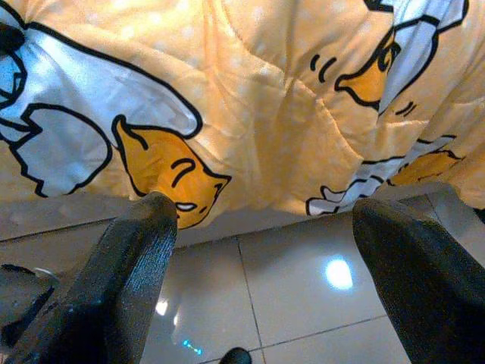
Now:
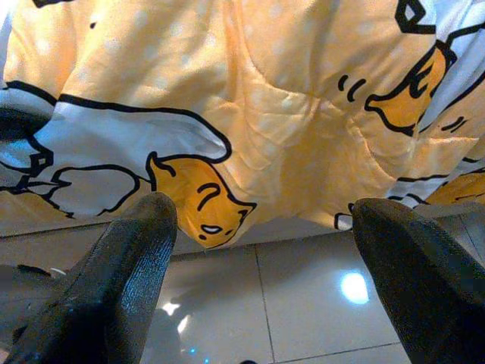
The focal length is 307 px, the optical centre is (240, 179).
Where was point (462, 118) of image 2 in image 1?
[412, 103]
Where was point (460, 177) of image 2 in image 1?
[419, 158]
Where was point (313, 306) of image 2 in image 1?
[295, 290]
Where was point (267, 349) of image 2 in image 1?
[253, 334]
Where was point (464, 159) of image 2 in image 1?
[419, 141]
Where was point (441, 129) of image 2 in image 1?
[395, 113]
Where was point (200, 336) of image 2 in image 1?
[188, 326]
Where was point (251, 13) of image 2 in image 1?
out of view
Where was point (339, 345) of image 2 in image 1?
[321, 325]
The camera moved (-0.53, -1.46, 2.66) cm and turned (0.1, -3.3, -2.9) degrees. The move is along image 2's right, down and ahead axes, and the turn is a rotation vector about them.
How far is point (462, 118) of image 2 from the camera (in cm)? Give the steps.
Same point in image 1: (412, 103)
Lens distortion: small
With the camera's turn undone = (412, 103) rotated by (-0.1, 3.3, 2.9) degrees = (440, 110)
Shift in x = 440 - 462 = -22 px
Pixels from centre = 440 - 240 = 200 px
Depth = (focal length * move right - pixels from centre * move ahead) / shift = (307 * (-0.53) - 200 * 2.66) / (-22) = (-162.71 - 532) / (-22) = -694.71 / (-22) = 31.6 cm
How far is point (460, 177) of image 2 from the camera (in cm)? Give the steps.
Same point in image 1: (419, 158)
Lens distortion: small
With the camera's turn undone = (419, 158) rotated by (-0.1, 3.3, 2.9) degrees = (444, 168)
Shift in x = 444 - 460 = -16 px
Pixels from centre = 444 - 240 = 204 px
Depth = (focal length * move right - pixels from centre * move ahead) / shift = (307 * (-0.53) - 204 * 2.66) / (-16) = (-162.71 - 542.64) / (-16) = -705.35 / (-16) = 44.1 cm
